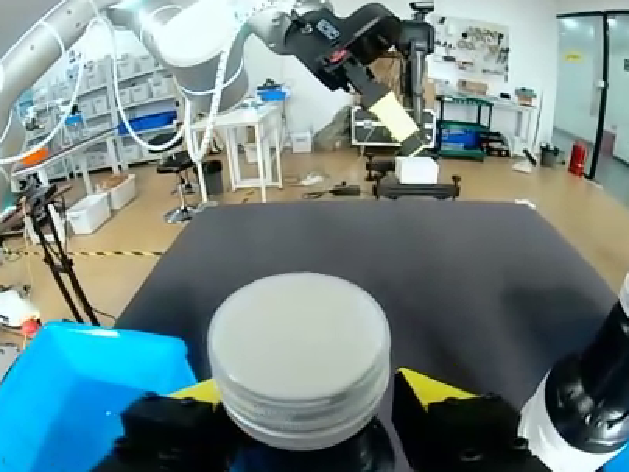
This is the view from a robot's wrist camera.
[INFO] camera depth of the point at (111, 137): 296 centimeters
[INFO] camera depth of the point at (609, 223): 204 centimeters
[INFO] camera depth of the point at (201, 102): 43 centimeters
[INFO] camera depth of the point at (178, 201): 268 centimeters
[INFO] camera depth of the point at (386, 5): 323 centimeters
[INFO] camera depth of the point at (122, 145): 387 centimeters
